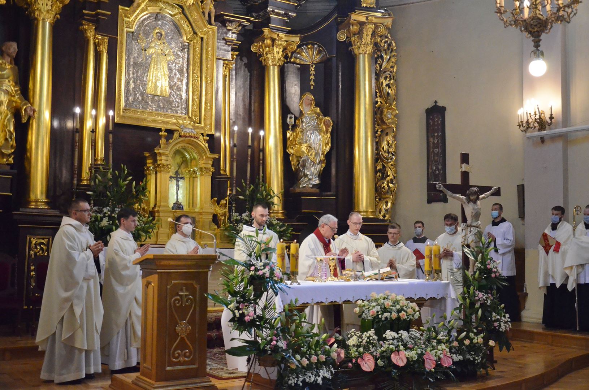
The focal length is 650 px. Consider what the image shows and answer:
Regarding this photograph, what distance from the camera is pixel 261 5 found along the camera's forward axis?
11.4m

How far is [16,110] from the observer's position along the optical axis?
29.2 ft

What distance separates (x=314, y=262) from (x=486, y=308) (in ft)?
5.89

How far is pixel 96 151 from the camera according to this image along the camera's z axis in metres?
9.63

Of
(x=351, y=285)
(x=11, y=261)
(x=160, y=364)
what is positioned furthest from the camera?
(x=11, y=261)

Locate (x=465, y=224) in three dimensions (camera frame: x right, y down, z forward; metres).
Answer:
(1.81, 0.31, 6.92)

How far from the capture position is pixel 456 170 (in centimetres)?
1156

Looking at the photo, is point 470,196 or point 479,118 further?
point 479,118

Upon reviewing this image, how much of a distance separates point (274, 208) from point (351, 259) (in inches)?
153

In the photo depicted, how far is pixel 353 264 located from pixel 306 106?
4.70m

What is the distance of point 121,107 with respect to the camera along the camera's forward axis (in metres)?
9.99

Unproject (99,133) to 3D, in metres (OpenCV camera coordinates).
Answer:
(-2.89, -0.91, 9.70)

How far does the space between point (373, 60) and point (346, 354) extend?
7.26 metres

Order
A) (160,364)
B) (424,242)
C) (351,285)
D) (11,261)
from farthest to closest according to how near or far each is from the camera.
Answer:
(424,242)
(11,261)
(351,285)
(160,364)

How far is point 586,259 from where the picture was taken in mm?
8977

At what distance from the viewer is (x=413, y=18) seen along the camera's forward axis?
40.5 ft

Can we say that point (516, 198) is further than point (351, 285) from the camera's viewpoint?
Yes

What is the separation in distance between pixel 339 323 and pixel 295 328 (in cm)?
180

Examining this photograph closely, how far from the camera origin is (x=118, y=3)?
1002cm

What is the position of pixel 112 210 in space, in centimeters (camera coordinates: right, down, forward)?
(-244, 21, 873)

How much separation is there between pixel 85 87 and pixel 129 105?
73 centimetres

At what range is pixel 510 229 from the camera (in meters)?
10.1
